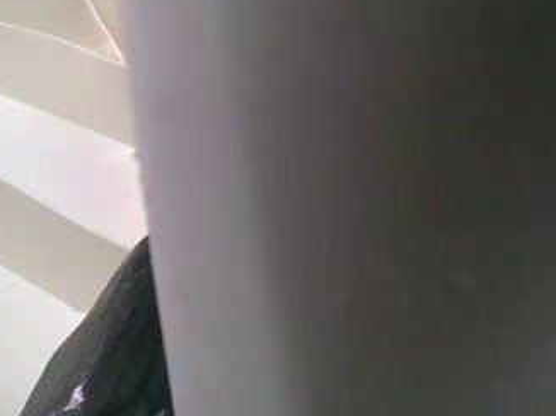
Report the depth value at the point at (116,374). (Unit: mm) I'd say 62 mm.
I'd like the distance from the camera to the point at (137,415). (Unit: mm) Somewhere near 61 mm.
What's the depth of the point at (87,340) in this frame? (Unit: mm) 65 mm or so.
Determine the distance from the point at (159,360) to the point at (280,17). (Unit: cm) It comes to 3.3 cm.
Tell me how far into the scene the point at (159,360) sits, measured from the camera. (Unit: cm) Approximately 6.4 cm.
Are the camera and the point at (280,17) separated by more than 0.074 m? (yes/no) no
